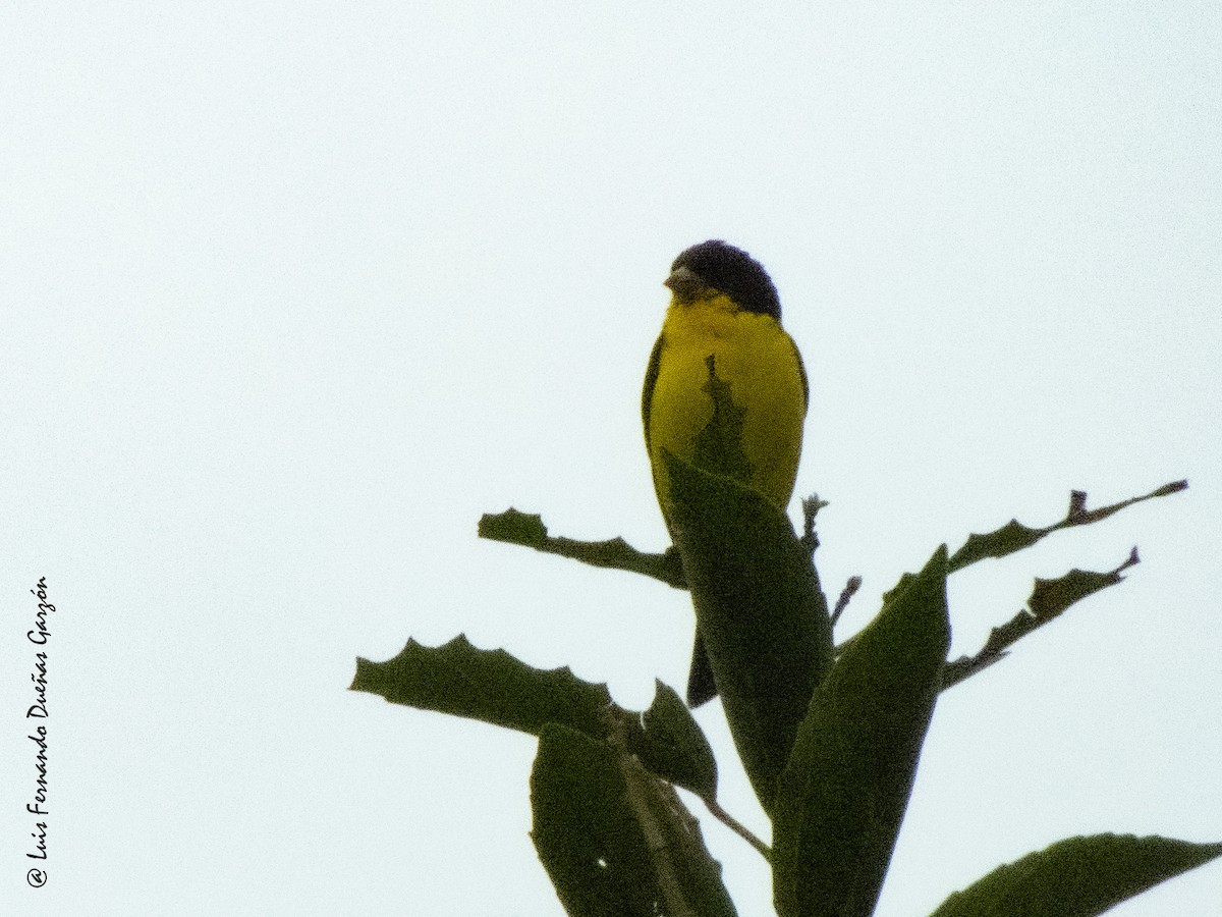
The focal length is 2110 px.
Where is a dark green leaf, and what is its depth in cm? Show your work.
Position in the image: (751, 611)
Edges: (719, 477), (770, 807)
Size in the image = sqrt((770 - 719)**2 + (807 - 477)**2) = 334 px
Actual size ~ 7.4 cm
Distance = focal length * actual size / size in the image = 2110 * 7.4 / 334 = 46.7 cm
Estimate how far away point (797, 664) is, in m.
0.468
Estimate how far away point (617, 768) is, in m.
0.467
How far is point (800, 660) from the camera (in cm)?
46.8
